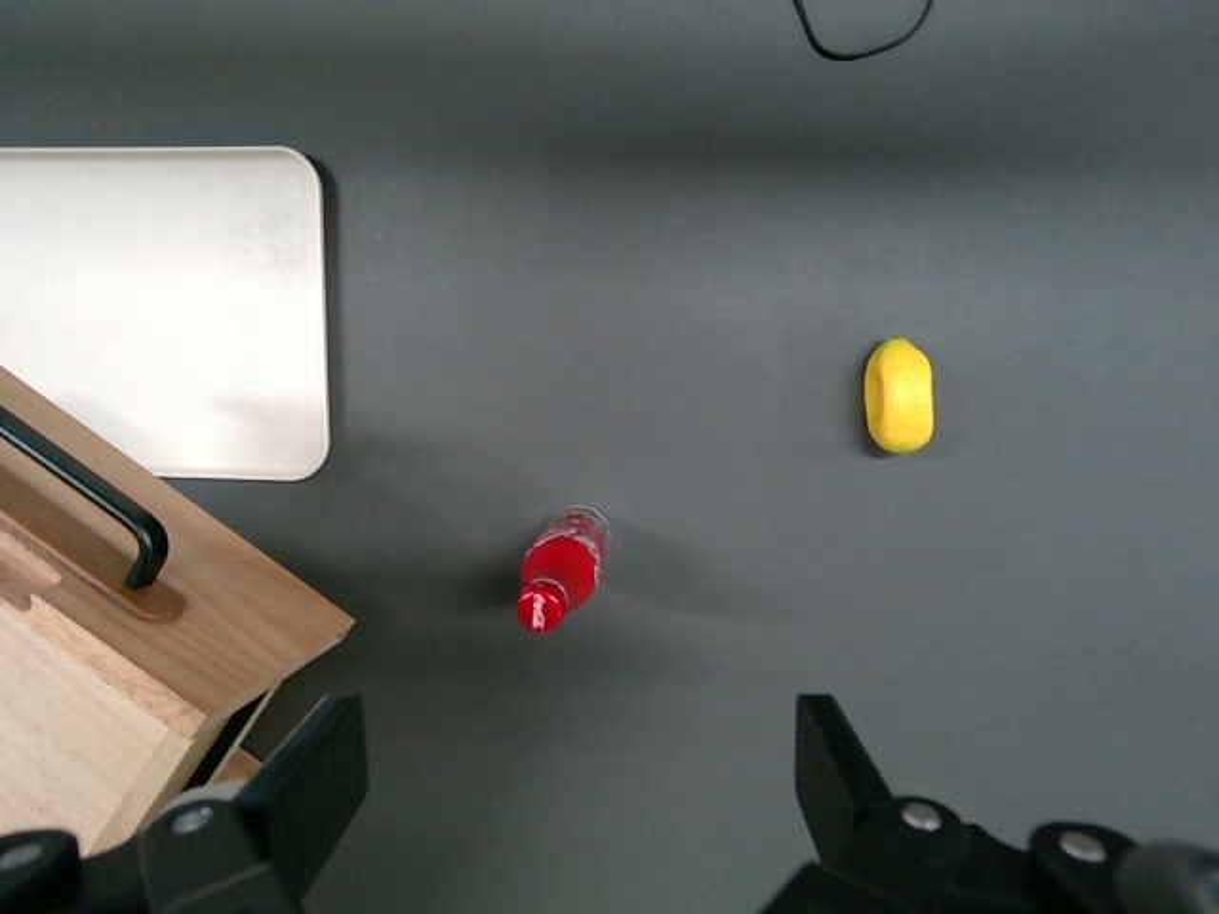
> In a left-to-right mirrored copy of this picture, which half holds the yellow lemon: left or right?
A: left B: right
A
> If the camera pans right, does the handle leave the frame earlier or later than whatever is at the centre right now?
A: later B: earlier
B
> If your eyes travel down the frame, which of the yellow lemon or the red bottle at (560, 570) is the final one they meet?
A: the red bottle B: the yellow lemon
A
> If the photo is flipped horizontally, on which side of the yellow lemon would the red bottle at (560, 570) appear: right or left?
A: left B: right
B
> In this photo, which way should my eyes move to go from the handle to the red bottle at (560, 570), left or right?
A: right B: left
A
